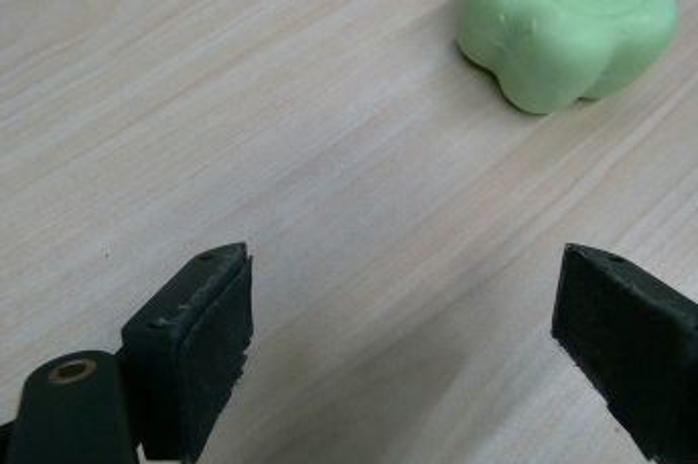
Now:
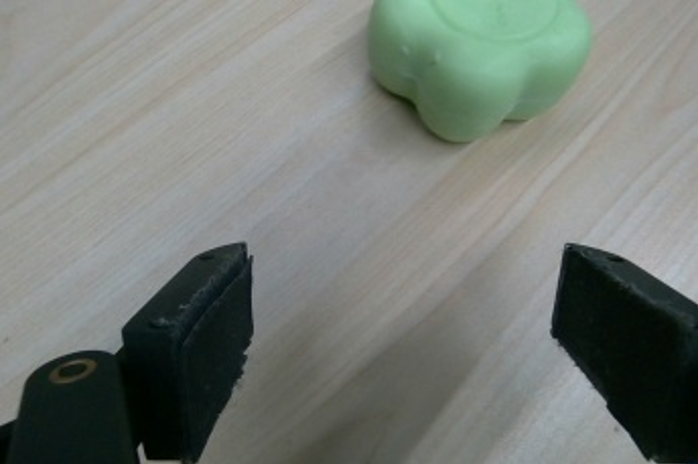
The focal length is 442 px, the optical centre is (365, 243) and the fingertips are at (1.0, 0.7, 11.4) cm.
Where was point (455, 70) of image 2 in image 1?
[549, 38]
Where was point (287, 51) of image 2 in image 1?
[375, 16]
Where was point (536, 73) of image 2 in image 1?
[624, 49]
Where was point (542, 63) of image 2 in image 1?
[631, 39]
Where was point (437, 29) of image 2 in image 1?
[535, 0]
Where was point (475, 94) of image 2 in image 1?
[566, 62]
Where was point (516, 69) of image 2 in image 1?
[606, 43]
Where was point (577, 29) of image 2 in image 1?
[666, 10]
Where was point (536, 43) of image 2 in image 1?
[628, 20]
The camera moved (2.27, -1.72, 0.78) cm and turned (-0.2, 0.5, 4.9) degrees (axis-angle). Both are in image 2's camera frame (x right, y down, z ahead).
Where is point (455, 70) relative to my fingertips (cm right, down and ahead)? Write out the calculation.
Match in image 1: (549, 38)
Lens distortion: small
With the camera's turn undone = (549, 38) rotated by (0.2, -0.5, -4.9) degrees = (527, 22)
Shift in x = 527 - 455 = 72 px
Pixels from centre = 527 - 365 = 162 px
Depth = (focal length * move right - pixels from centre * move ahead) / shift = (442 * 2.27 - 162 * 0.78) / 72 = (1003.34 - 126.36) / 72 = 876.98 / 72 = 12.2 cm
Right of the camera = (x - centre x) * depth / focal length = (455 - 365) * 12.2 / 442 = 2.5 cm
Down from the camera = (y - centre y) * depth / focal length = (70 - 243) * 12.2 / 442 = -4.8 cm
From the fingertips = (right, down, depth) - fingertips = (2.5, -4.8, 12.2) - (1.0, 0.7, 11.4) = (1.5, -5.5, 0.8) cm
Between the fingers? no
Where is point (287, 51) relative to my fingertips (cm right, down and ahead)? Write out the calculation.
Match in image 1: (375, 16)
Lens distortion: small
With the camera's turn undone = (375, 16) rotated by (0.2, -0.5, -4.9) degrees = (352, 14)
Shift in x = 352 - 287 = 65 px
Pixels from centre = 352 - 365 = -13 px
Depth = (focal length * move right - pixels from centre * move ahead) / shift = (442 * 2.27 - (-13) * 0.78) / 65 = (1003.34 - (-10.14)) / 65 = 1013.48 / 65 = 15.6 cm
Right of the camera = (x - centre x) * depth / focal length = (287 - 365) * 15.6 / 442 = -2.8 cm
Down from the camera = (y - centre y) * depth / focal length = (51 - 243) * 15.6 / 442 = -6.8 cm
From the fingertips = (right, down, depth) - fingertips = (-2.8, -6.8, 15.6) - (1.0, 0.7, 11.4) = (-3.8, -7.5, 4.2) cm
Between the fingers? no
